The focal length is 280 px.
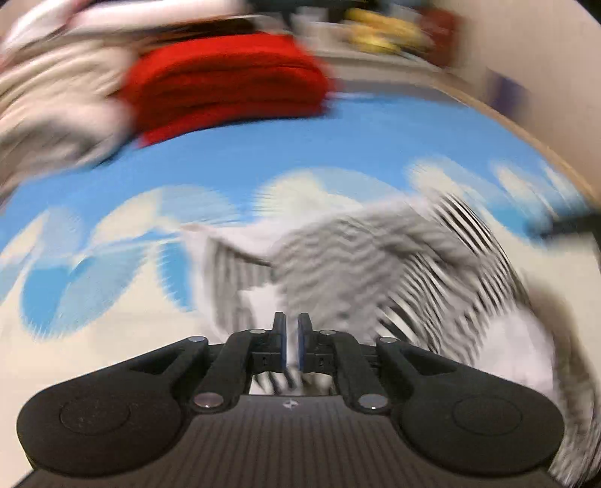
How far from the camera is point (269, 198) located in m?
0.453

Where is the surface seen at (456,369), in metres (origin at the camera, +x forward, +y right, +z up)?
(0.068, 0.049, -0.035)

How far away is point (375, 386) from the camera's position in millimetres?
66

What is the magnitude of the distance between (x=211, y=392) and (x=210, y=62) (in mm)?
682

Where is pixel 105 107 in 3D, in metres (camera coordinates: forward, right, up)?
(0.535, -0.493, 0.377)

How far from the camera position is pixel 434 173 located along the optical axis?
52.3cm

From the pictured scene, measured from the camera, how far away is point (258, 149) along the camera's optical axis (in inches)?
22.72

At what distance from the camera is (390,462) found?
4.0 cm

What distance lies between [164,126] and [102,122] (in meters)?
0.173

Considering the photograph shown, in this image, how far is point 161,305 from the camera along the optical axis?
30.8 cm

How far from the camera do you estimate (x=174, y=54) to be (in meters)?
0.493

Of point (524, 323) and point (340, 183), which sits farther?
point (340, 183)

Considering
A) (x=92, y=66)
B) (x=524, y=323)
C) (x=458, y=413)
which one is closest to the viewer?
(x=458, y=413)

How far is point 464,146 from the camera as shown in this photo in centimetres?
64.0

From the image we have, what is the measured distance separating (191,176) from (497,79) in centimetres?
145.8

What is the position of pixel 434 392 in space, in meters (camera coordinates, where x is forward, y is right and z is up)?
(0.058, 0.036, -0.036)

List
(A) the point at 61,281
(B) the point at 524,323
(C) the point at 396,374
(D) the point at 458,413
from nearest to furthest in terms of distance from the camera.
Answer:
(D) the point at 458,413 → (C) the point at 396,374 → (B) the point at 524,323 → (A) the point at 61,281

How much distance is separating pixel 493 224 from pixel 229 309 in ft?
1.526

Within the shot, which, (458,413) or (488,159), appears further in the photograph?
(488,159)

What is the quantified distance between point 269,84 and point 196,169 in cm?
30.3

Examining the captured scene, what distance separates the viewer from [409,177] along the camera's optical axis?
1.668 ft

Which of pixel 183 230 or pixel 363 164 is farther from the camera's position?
pixel 363 164

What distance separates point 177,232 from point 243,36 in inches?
21.78
